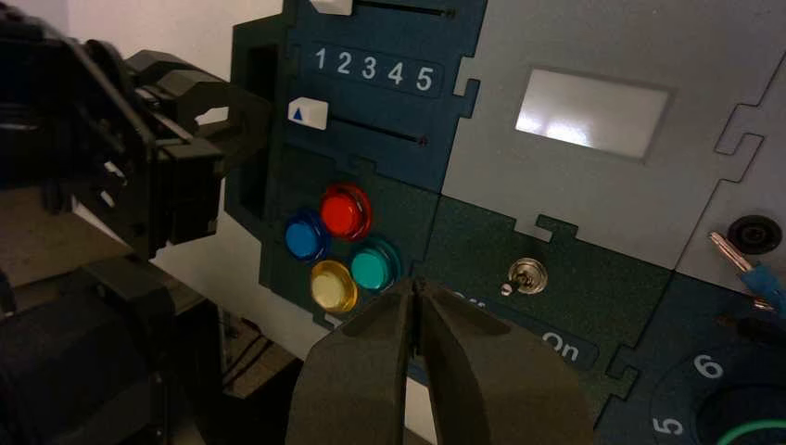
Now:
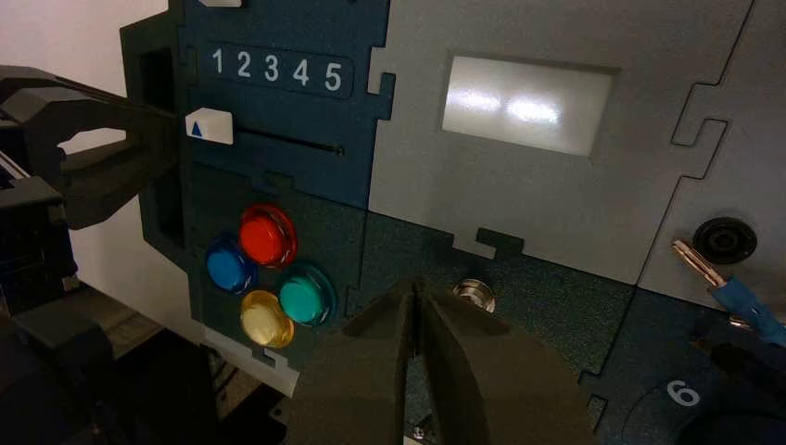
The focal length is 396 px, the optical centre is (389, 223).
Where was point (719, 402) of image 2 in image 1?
[740, 375]
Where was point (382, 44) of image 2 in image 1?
[471, 55]
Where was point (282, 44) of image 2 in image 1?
[381, 49]
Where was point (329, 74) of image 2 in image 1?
[421, 76]
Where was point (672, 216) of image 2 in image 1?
[710, 212]
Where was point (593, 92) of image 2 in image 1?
[651, 106]
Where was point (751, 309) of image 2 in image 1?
[773, 291]
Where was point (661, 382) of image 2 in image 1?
[689, 356]
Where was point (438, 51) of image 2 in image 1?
[520, 64]
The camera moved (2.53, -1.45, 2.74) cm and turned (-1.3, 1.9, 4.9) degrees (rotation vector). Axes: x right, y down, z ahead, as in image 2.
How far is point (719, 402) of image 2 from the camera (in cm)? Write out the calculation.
In image 1: (740, 375)
Lens distortion: small
With the camera's turn undone = (740, 375) rotated by (1.3, -1.9, -4.9) degrees = (726, 332)
Shift in y = 332 - 402 = -70 px
Pixels from centre = 332 - 223 = 109 px
Depth = (focal length * move down - pixels from centre * move ahead) / shift = (396 * (-1.45) - 109 * 2.74) / (-70) = (-574.2 - 298.66) / (-70) = -872.86 / (-70) = 12.5 cm
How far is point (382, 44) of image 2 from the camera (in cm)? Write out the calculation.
In image 1: (471, 55)
Lens distortion: small
With the camera's turn undone = (471, 55) rotated by (1.3, -1.9, -4.9) degrees = (443, 39)
Shift in x = 443 - 382 = 61 px
Pixels from centre = 443 - 389 = 54 px
Depth = (focal length * move right - pixels from centre * move ahead) / shift = (396 * 2.53 - 54 * 2.74) / 61 = (1001.88 - 147.96) / 61 = 853.92 / 61 = 14.0 cm
